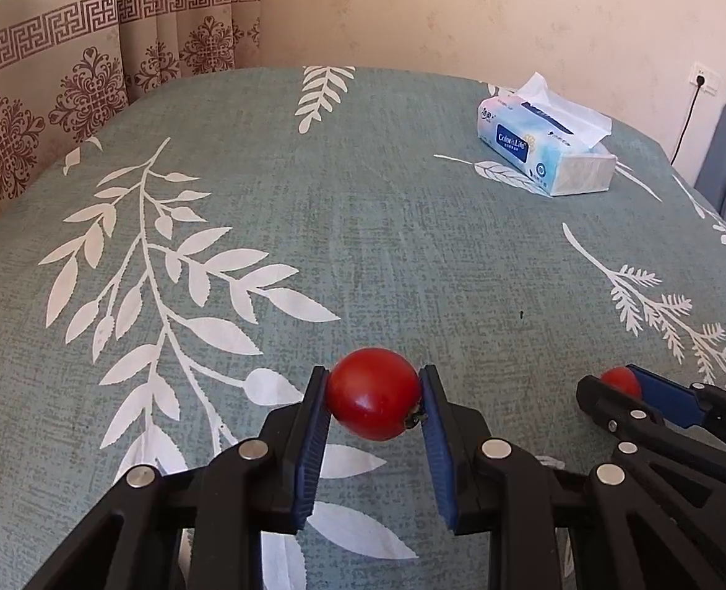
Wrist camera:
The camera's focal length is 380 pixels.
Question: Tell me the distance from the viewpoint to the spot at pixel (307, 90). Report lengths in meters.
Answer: Estimated at 0.396 m.

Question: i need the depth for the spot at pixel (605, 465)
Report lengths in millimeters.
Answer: Its depth is about 65 mm.

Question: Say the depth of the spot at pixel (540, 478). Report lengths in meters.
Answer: Somewhere near 0.065 m.

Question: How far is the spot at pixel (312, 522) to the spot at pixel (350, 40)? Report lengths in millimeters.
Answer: It's about 1096 mm.

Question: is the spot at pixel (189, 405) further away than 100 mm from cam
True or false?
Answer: True

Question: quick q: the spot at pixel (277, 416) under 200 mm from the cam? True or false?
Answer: True

